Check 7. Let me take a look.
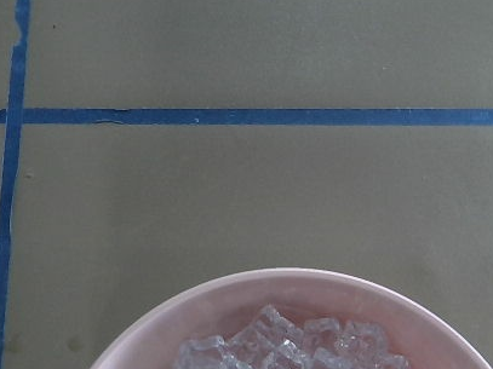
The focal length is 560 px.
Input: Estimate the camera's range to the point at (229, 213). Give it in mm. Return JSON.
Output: {"result_mm": 336}
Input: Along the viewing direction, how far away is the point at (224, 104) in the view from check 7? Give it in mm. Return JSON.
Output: {"result_mm": 347}
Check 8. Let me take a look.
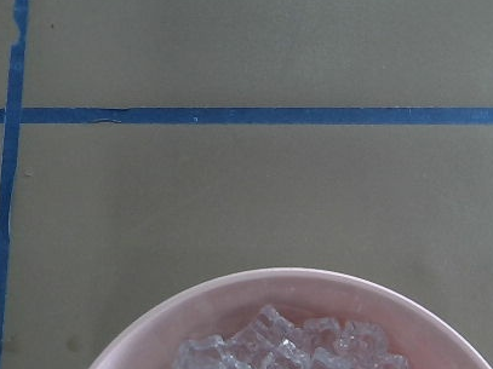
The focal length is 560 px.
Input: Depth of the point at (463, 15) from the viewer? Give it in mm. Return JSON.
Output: {"result_mm": 345}
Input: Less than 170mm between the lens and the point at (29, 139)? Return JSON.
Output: {"result": false}
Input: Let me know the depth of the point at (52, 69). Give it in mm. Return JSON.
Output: {"result_mm": 358}
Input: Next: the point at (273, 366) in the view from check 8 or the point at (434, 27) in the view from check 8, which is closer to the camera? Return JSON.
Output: {"result": "point at (273, 366) in the view from check 8"}
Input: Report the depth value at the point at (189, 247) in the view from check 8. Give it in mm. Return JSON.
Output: {"result_mm": 333}
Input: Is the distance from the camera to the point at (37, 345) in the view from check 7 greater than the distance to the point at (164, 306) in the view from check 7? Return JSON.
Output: {"result": true}
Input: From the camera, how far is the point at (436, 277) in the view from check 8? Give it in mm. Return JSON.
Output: {"result_mm": 320}
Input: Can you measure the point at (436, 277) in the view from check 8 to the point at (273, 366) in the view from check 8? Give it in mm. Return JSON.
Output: {"result_mm": 112}
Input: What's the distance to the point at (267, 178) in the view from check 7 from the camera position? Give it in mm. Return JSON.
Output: {"result_mm": 338}
